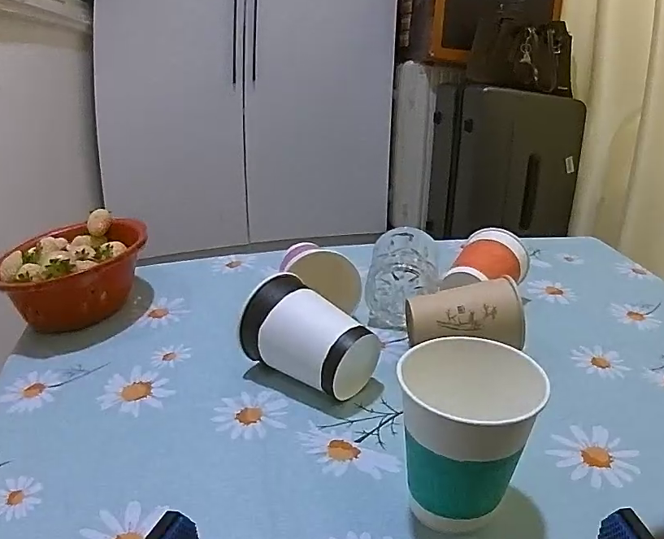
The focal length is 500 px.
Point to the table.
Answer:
(237, 484)
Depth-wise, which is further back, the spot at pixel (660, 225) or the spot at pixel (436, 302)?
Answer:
the spot at pixel (660, 225)
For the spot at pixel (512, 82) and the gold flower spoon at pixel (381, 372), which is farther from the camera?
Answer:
I can't find the gold flower spoon in this picture.
